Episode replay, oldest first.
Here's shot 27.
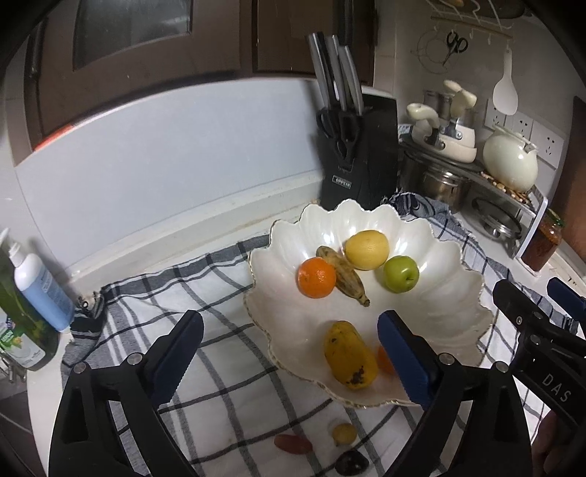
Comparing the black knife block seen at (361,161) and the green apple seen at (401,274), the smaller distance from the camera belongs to the green apple.
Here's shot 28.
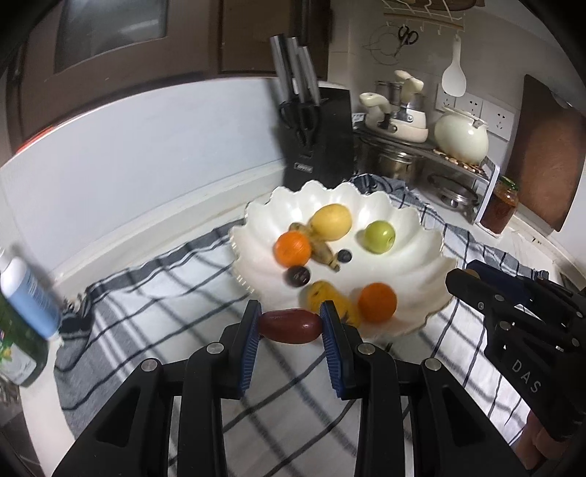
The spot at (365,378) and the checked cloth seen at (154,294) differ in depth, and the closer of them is the spot at (365,378).
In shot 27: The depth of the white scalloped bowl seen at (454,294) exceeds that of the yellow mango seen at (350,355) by 6.4cm.
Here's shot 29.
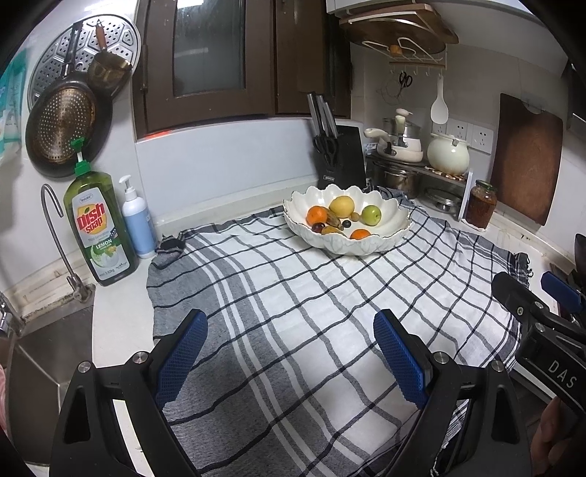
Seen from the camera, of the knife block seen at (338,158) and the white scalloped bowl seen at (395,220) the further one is the knife block.
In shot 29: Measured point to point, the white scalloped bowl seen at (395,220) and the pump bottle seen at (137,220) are 57.3cm apart.
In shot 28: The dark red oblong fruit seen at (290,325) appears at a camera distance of 10.9cm.
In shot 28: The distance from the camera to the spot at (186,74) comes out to 25.0cm.
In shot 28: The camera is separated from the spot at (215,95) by 29.2cm.
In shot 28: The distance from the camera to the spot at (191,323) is 23.8cm.
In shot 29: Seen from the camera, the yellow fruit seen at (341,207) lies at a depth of 53.4cm.
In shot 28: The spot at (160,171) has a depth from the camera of 29.7cm.
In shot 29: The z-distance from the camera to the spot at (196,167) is 48.7cm.
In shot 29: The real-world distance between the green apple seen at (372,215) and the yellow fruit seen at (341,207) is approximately 7.7cm.
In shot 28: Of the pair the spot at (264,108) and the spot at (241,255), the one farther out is the spot at (264,108).
